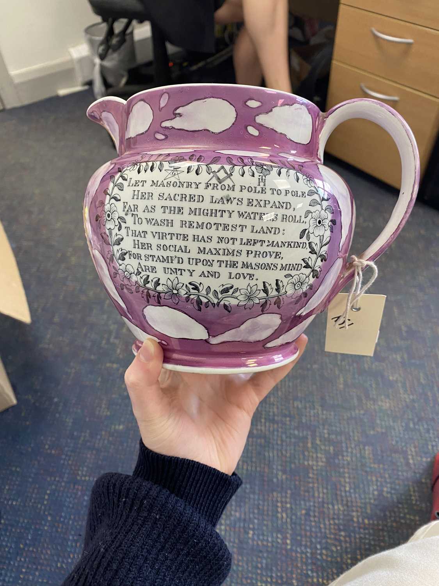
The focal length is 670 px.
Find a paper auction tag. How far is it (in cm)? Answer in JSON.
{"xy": [356, 325], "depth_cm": 52.3}
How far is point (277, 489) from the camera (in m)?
0.70
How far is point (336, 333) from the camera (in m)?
0.53
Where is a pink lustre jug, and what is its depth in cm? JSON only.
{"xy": [229, 220], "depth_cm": 40.5}
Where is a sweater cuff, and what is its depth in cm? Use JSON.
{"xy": [189, 481], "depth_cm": 49.5}
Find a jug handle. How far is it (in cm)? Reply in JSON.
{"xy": [406, 163], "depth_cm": 43.7}
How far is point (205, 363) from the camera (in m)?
0.46
